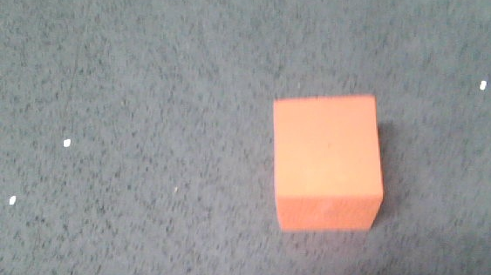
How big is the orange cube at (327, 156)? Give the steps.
Actual size ≈ 8.4 cm
Opposite edges: (327, 98), (329, 229)
Apparent size = √((329 − 327)² + (229 − 98)²) = 131 px
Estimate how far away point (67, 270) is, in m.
0.286
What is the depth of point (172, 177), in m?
0.309
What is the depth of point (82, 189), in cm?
30.9
